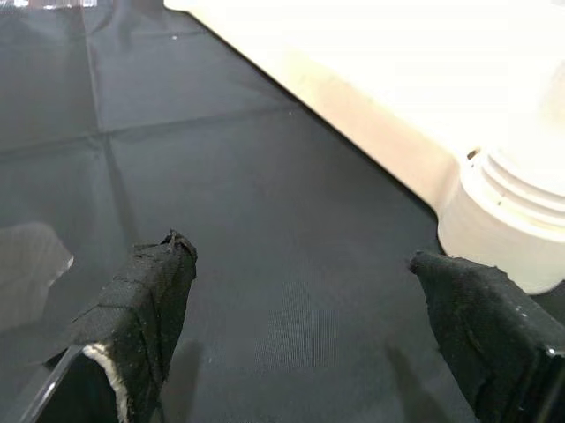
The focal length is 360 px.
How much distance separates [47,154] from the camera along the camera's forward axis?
227 millimetres

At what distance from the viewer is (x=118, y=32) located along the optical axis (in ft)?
1.249

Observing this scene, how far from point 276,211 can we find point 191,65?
0.669 ft

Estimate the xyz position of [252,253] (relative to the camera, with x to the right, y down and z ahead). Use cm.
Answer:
(-1.7, 2.3, 18.3)

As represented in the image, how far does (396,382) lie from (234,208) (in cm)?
11.8

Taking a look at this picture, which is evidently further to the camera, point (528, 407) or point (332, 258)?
point (332, 258)

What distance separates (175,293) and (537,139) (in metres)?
0.145

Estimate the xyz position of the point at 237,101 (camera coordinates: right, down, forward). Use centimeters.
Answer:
(-4.0, -8.6, 29.1)

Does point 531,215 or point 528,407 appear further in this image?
point 531,215

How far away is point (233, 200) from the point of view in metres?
0.209

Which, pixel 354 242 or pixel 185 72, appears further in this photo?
pixel 185 72

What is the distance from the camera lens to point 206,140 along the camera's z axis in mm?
250

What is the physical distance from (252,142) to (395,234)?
117 millimetres

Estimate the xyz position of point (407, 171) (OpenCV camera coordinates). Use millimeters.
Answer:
(71, -22, 213)

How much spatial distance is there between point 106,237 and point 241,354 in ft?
0.306

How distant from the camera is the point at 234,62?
34.5 centimetres

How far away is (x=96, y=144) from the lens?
0.778ft

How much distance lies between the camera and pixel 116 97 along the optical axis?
0.933 feet

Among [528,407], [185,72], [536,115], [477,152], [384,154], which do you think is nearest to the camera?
[528,407]

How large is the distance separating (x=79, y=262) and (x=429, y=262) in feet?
0.510

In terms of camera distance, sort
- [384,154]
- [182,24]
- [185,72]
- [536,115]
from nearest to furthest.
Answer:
[536,115] < [384,154] < [185,72] < [182,24]

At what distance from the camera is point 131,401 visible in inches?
2.59

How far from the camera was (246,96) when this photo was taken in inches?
11.74
